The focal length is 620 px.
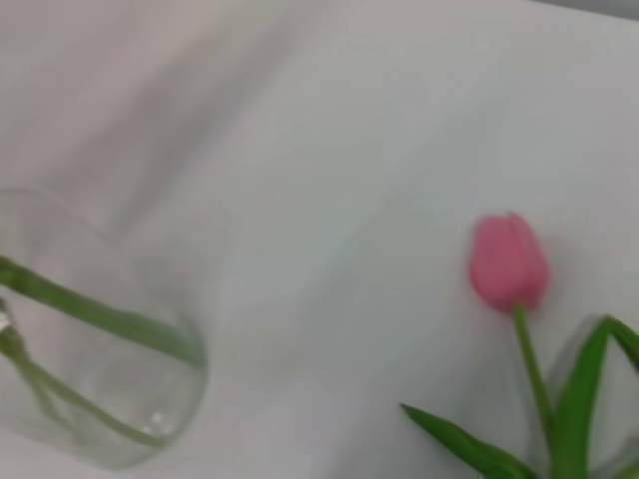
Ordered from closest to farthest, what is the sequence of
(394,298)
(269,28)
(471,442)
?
(471,442)
(394,298)
(269,28)

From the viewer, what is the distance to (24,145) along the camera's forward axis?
0.396 m

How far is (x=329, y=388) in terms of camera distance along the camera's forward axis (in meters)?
0.297

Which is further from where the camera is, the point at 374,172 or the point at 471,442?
the point at 374,172

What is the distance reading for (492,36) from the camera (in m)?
0.361

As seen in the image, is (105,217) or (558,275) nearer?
(558,275)

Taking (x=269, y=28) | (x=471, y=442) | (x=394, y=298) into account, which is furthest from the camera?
(x=269, y=28)

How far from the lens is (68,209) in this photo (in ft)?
1.199

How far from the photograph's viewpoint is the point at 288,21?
39.5cm

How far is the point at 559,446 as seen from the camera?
0.822 ft

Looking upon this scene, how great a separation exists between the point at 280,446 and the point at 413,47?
0.772 feet

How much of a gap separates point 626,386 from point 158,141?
278 millimetres

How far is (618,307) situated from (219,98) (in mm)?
246

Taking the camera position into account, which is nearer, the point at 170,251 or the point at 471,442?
the point at 471,442

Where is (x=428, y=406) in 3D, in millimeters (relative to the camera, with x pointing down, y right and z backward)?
(79, 57, -283)

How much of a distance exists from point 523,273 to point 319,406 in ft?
0.366

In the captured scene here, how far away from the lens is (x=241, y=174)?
354mm

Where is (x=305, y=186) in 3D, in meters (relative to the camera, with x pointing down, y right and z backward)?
(-0.026, 0.001, -0.343)

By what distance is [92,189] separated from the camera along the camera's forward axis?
0.370 m

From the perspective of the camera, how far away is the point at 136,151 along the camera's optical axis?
37.6 centimetres

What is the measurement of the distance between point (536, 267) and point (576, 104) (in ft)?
0.371

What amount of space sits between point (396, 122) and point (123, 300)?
0.179 m

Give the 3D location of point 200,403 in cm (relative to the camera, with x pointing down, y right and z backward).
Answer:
(8.3, -5.0, -30.4)
